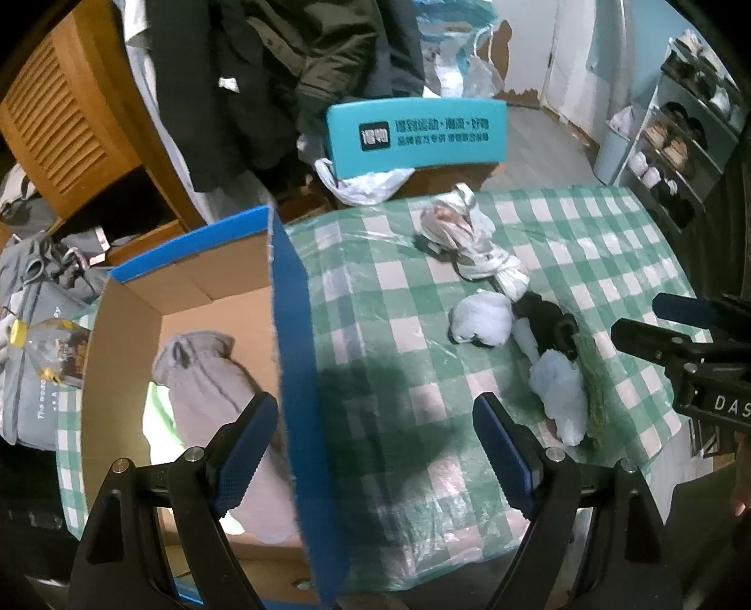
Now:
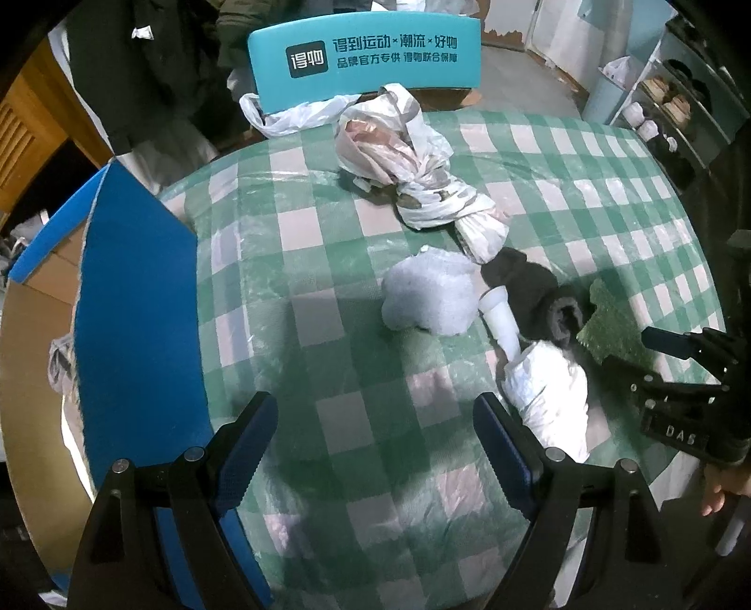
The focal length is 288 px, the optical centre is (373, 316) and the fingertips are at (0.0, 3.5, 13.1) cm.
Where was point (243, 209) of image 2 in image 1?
[349, 257]
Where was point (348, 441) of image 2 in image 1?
[429, 416]
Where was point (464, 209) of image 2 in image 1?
[501, 266]
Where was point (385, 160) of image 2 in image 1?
[454, 233]
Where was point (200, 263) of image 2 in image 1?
[312, 293]
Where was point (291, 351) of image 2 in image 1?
[391, 355]
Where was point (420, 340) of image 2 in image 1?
[474, 351]
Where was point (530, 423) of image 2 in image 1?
[548, 405]
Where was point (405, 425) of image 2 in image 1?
[466, 407]
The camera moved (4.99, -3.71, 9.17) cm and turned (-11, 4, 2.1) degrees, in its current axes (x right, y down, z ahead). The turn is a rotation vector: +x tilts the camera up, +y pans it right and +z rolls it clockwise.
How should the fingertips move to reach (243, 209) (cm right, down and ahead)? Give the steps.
In image 1: (349, 257)
Lens distortion: too large to triangulate
Depth ≈ 19.8 cm
Right of the camera ≈ -10.2 cm
Down from the camera ≈ -8.4 cm
From the fingertips = (right, down, depth) - fingertips = (-10.2, -8.4, 19.8) - (0.0, 3.5, 13.1) = (-10.2, -11.9, 6.7) cm
If I closed now, would that point be between the fingertips? no
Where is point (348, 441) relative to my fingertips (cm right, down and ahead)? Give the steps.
In image 1: (429, 416)
Lens distortion: small
Corrected for the turn = (429, 416) rotated by (11, -4, -2.1) degrees = (409, 355)
Disparity in y = 355 - 441 = -86 px
Pixels from centre = 355 - 316 = 39 px
Depth = (focal length × move down - pixels from centre × move ahead) / disparity = (288 × (-3.71) - 39 × 9.17) / (-86) = (-1068.48 - 357.63) / (-86) = -1426.11 / (-86) = 16.6 cm
Right of the camera ≈ -1.6 cm
Down from the camera ≈ 7.7 cm
From the fingertips = (right, down, depth) - fingertips = (-1.6, 7.7, 16.6) - (0.0, 3.5, 13.1) = (-1.6, 4.2, 3.5) cm
If I closed now, would that point be between the fingertips? no
